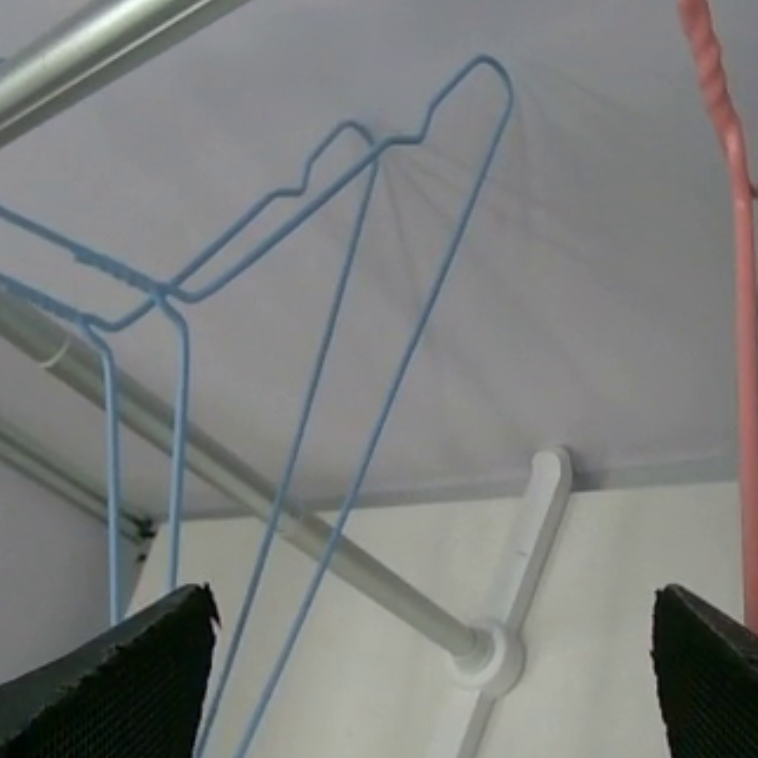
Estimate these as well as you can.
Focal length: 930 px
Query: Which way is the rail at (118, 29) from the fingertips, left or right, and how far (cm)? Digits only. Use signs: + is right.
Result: -8.5
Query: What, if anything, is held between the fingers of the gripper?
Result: The gripper's fingers are apart and do not appear to be holding anything.
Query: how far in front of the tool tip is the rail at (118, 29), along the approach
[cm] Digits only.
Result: 16.9
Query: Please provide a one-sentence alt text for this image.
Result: An upward view of blue and pink wire hangers near metal poles, with two dark gripper fingers at the lower edges.
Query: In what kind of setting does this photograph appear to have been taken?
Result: Beneath a ceiling, beside metal poles
